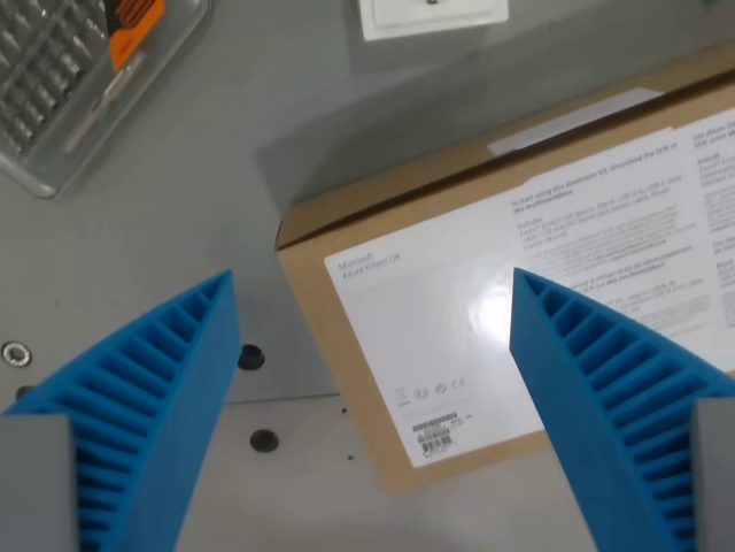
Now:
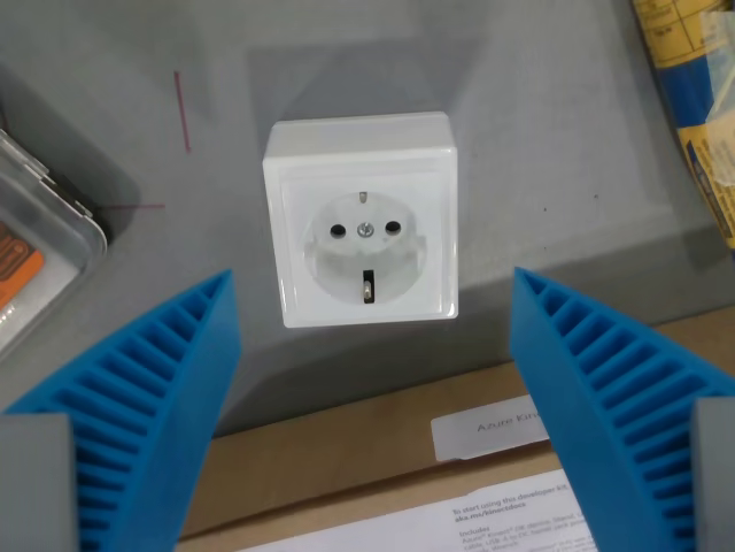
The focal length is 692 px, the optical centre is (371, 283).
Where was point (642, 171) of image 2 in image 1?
out of view
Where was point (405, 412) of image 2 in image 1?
[464, 149]
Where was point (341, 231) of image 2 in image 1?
out of view
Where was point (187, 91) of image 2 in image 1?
out of view
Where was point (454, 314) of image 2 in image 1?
[504, 18]
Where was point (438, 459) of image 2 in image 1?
[496, 155]
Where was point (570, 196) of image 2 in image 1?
out of view
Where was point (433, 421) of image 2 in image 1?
[489, 144]
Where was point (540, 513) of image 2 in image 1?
[585, 200]
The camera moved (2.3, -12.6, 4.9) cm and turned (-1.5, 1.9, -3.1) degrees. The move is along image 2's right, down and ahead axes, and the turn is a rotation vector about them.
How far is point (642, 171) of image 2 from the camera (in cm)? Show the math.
Same point in image 1: out of view, so can't triangulate
Depth ≈ 26.5 cm
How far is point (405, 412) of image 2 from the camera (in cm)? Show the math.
Same point in image 1: (464, 149)
Lens distortion: small
With the camera's turn undone = (464, 149) rotated by (1.5, -1.9, 3.1) degrees = (449, 135)
Disparity in y = 135 - 412 = -277 px
Pixels from centre = 135 - 283 = -148 px
Depth = (focal length * move down - pixels from centre * move ahead) / disparity = (692 * (-12.6) - (-148) * 4.9) / (-277) = (-8719.2 - (-725.2)) / (-277) = -7994 / (-277) = 28.9 cm
